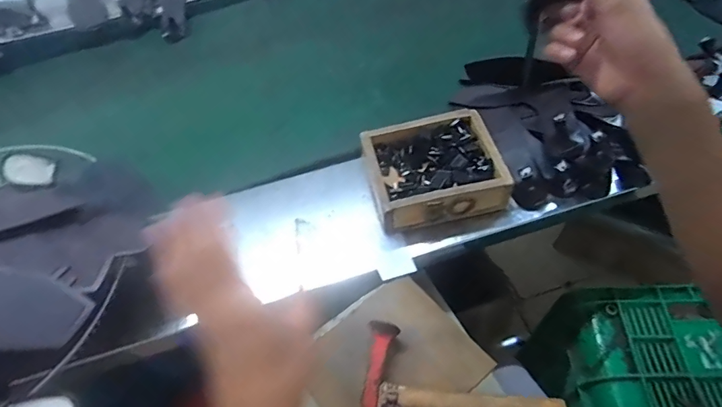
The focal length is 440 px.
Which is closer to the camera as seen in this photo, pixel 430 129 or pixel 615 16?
pixel 615 16

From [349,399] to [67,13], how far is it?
40.63 inches

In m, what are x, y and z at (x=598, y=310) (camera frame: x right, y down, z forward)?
(0.414, 0.186, 0.762)

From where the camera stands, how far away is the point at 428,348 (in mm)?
495

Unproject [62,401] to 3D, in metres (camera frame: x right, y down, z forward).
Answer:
(-0.303, 0.201, 0.444)

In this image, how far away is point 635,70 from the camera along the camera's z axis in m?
0.345

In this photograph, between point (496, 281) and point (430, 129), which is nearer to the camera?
point (430, 129)

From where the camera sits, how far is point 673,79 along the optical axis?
0.329m

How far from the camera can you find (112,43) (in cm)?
102.5

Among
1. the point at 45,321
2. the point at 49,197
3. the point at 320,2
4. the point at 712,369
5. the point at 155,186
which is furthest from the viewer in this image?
the point at 320,2

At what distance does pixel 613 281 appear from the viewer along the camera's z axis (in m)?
1.438

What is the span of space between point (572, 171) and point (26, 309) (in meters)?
0.656

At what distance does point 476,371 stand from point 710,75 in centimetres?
55.1

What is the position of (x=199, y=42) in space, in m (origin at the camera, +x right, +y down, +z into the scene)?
(-0.357, -0.357, 0.968)

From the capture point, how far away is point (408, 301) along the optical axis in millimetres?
528

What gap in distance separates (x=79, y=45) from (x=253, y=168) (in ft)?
1.739

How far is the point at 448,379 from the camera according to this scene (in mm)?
474

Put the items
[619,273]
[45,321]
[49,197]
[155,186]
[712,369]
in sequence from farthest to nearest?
1. [619,273]
2. [155,186]
3. [712,369]
4. [49,197]
5. [45,321]

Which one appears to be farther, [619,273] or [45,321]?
[619,273]

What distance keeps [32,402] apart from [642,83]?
627mm

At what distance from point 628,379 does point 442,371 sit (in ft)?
1.373

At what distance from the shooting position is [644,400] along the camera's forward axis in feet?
2.233

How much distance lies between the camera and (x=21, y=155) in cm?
62.2
